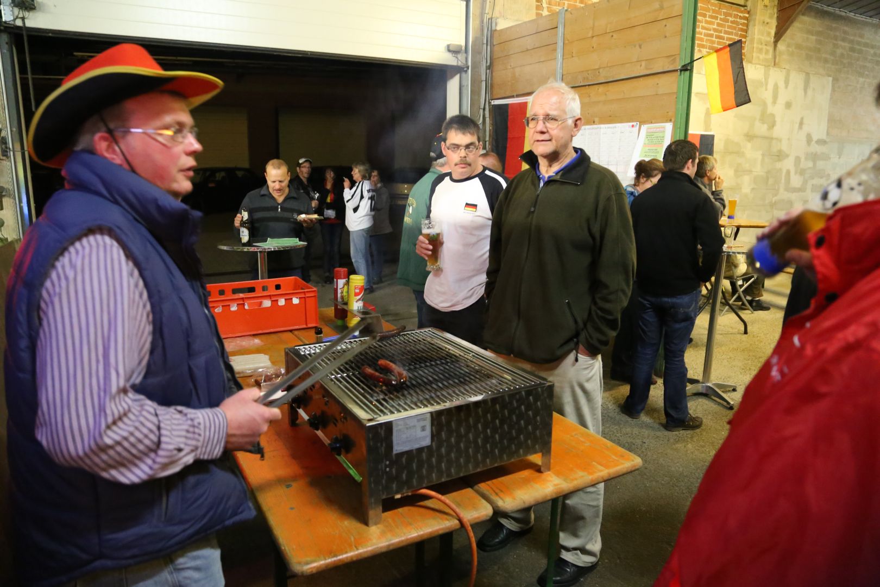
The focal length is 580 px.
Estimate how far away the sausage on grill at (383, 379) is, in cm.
165.5
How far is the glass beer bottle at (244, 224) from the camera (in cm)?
459.8
